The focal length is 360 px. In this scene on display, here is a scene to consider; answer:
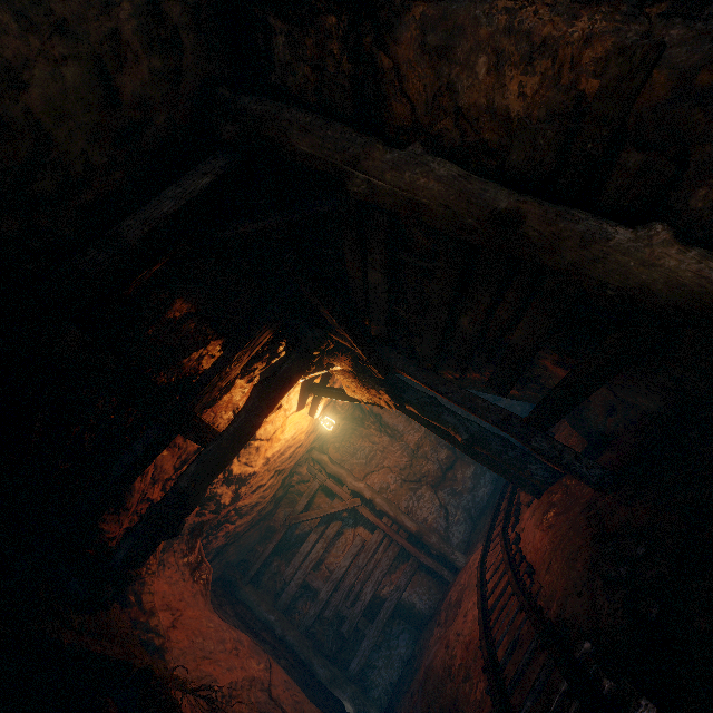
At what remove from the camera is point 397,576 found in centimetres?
859

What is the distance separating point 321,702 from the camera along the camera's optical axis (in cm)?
716

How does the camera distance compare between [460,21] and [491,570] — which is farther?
[491,570]

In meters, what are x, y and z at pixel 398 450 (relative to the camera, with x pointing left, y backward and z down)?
(-1.17, -10.02, 2.64)

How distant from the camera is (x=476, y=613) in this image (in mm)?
5227

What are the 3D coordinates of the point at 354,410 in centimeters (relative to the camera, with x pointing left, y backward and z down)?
(5, -995, 151)

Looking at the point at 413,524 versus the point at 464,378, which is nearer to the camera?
the point at 464,378

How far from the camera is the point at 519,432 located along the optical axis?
3.93m

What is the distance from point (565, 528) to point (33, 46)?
19.6ft

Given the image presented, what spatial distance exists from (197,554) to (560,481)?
6.29 meters

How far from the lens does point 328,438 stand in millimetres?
10195

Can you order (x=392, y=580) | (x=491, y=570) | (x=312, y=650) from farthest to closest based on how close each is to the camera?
(x=392, y=580)
(x=312, y=650)
(x=491, y=570)

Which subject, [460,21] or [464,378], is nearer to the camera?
[460,21]

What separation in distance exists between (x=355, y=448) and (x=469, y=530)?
3687 millimetres

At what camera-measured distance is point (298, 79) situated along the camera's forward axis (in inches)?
112

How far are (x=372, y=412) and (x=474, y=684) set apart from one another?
22.0ft

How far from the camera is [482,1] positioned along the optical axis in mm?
1977

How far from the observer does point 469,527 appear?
947cm

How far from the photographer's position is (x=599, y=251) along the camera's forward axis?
1779 mm

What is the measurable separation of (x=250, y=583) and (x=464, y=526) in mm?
5570

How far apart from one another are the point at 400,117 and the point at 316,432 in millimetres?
7726

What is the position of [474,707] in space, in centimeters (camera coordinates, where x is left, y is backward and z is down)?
(-131, -396, 391)

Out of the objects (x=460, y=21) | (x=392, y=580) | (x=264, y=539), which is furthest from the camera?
(x=264, y=539)
